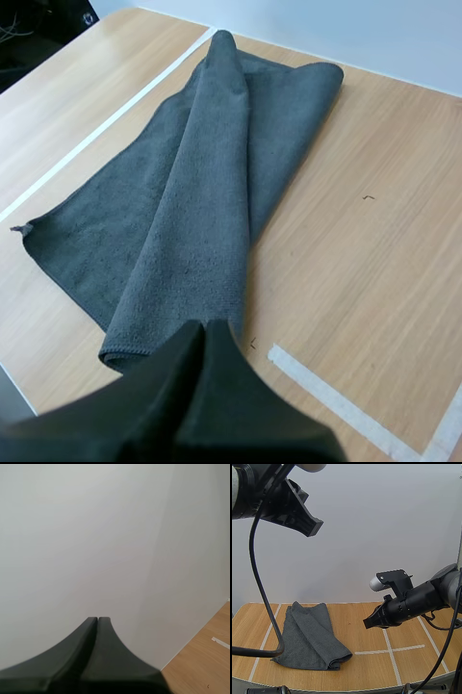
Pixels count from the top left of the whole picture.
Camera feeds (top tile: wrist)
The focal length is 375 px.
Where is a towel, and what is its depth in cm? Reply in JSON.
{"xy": [199, 192], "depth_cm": 33.0}
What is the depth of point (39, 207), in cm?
39.7
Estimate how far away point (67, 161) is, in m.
0.427
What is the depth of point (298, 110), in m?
0.376
